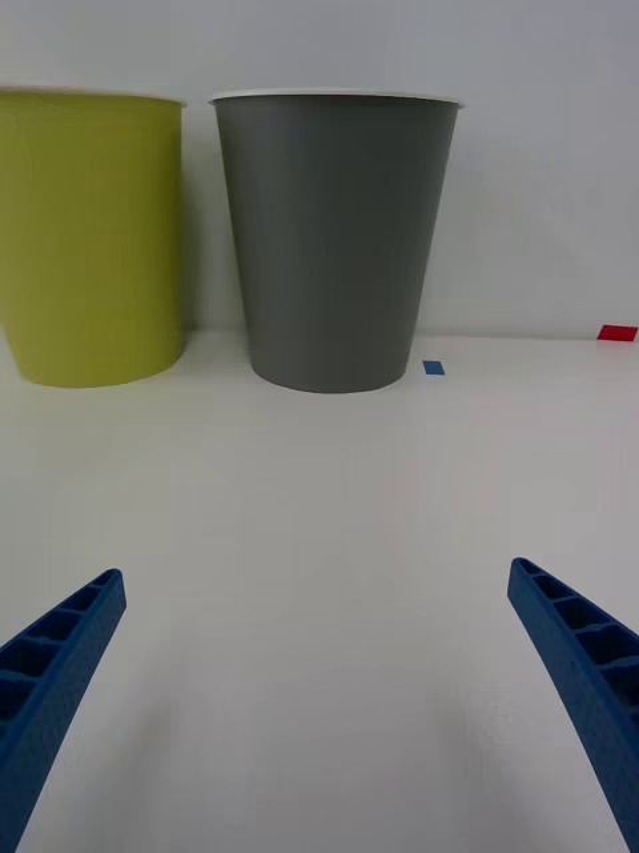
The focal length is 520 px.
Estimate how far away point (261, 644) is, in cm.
22.8
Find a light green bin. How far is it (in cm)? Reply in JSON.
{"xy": [89, 215], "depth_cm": 39.9}
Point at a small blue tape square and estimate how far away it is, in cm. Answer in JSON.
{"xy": [433, 368], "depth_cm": 52.8}
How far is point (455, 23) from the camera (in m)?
0.475
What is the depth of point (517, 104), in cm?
50.8
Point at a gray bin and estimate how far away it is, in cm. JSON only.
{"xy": [333, 227], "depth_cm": 39.3}
